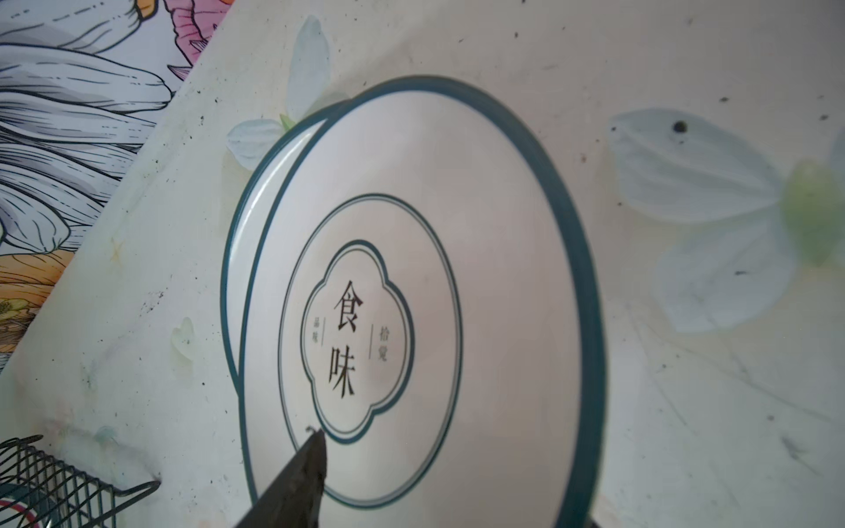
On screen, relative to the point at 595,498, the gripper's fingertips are higher.
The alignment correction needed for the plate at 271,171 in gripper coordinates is 9.2cm to the left and 5.9cm up.
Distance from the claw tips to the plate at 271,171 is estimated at 18.1cm.
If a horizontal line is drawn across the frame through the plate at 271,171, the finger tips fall below it.
